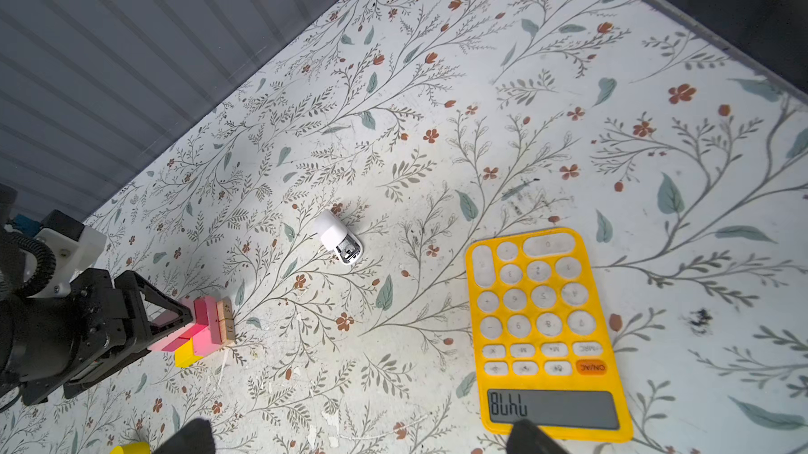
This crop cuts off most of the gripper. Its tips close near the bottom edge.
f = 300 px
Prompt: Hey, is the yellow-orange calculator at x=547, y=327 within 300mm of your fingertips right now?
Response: yep

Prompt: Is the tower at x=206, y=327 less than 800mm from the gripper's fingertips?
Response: yep

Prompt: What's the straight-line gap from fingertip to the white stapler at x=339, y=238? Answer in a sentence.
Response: The straight-line distance between the gripper tips and the white stapler at x=339, y=238 is 210mm.

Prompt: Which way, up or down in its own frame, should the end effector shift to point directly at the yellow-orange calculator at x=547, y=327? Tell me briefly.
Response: It's down in the gripper's frame.

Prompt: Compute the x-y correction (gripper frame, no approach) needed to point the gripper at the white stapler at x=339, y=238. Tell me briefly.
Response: It's 18mm left and 24mm down in the gripper's frame.

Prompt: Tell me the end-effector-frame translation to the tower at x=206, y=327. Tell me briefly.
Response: Go 174mm left, 129mm down and 218mm forward.

